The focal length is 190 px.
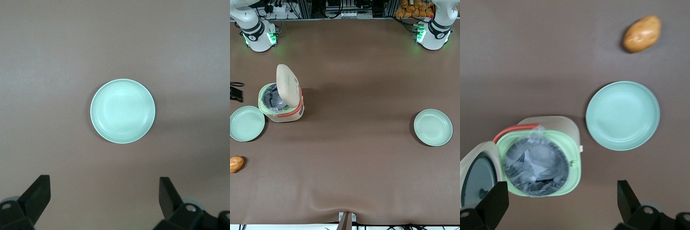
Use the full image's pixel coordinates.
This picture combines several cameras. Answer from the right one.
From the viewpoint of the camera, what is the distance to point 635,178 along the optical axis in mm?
586

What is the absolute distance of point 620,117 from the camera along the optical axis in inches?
20.92

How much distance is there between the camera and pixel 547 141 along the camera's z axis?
371 mm

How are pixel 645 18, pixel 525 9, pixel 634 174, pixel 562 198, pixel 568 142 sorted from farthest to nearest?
pixel 562 198 > pixel 634 174 > pixel 525 9 > pixel 645 18 > pixel 568 142

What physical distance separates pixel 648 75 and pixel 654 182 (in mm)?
339

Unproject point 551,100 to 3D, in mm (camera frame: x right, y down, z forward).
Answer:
(-67, -41, 535)

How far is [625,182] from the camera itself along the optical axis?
131 millimetres

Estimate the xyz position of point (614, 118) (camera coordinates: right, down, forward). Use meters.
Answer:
(0.113, 0.010, 0.533)

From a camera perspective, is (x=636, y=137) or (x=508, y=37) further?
(x=636, y=137)

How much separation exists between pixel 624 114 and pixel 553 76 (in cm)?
22.9

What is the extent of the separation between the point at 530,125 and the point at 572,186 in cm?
16.0

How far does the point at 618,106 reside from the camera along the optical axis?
0.52m

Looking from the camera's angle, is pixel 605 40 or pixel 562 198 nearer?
pixel 605 40

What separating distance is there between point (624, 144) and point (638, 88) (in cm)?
16.6

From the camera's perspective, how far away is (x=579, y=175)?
39.7 cm

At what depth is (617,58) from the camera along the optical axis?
494 millimetres

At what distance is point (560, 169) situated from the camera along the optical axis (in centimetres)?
38.1

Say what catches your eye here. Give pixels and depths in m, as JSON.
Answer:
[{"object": "potato", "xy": [641, 34], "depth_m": 0.427}, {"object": "open cooker", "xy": [574, 158], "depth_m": 0.381}]
